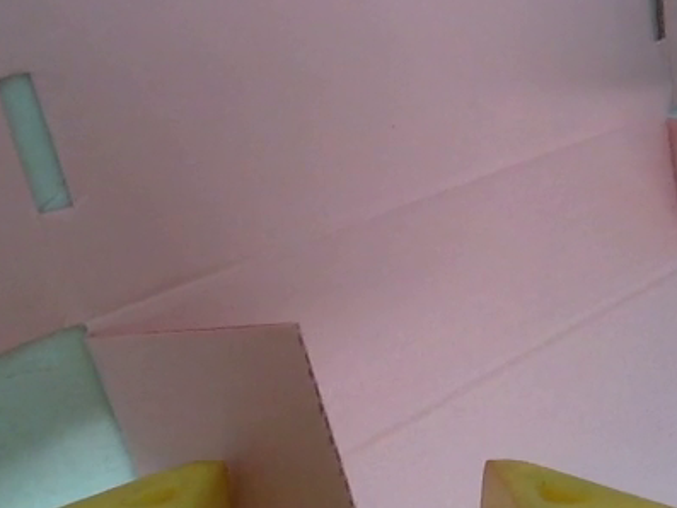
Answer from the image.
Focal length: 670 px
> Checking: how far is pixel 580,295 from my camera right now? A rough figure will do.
16 centimetres.
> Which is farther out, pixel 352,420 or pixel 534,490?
Pixel 352,420.
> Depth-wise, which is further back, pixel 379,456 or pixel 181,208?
Pixel 379,456.
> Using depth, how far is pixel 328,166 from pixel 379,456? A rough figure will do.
6 centimetres.
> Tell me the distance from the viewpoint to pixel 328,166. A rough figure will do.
12 centimetres.
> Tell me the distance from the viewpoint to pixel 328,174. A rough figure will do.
12 centimetres.
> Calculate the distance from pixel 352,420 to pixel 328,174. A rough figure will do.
5 centimetres.
